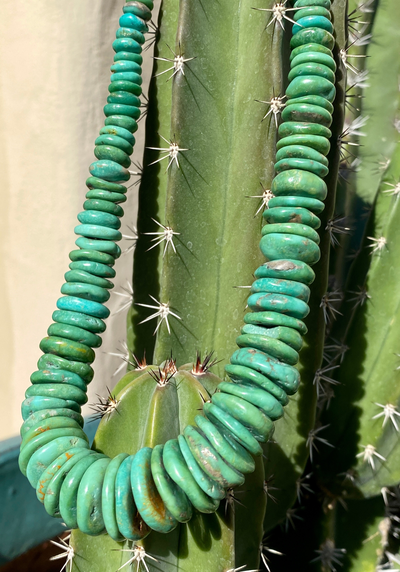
Question: Given the surface at x=46, y=375 and the green turquoise bead near x=111, y=497, return the one farther from the camera.
Answer: The surface at x=46, y=375

Question: Given the surface at x=257, y=112 and the surface at x=195, y=447, return the one farther from the camera.
Answer: The surface at x=257, y=112

Question: depth of the surface at x=175, y=173
Answer: 9.5 in

Question: how far the surface at x=195, y=447 from the green turquoise bead near x=111, y=497
Answer: 1.1 in

